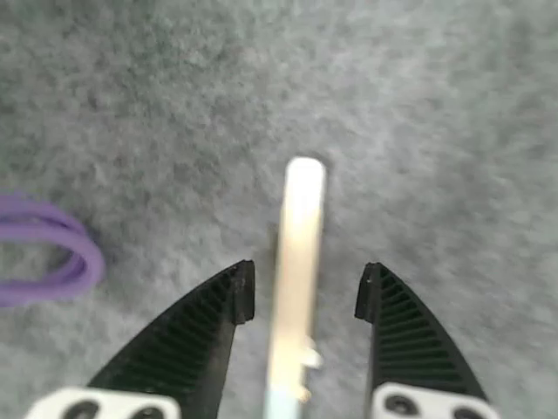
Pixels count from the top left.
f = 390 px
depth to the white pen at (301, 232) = 12.3 cm
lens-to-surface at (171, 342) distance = 9.0 cm
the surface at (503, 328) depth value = 15.3 cm
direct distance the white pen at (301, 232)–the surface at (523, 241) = 8.4 cm
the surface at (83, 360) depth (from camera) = 13.5 cm
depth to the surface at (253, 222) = 12.9 cm
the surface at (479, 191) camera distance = 13.6 cm
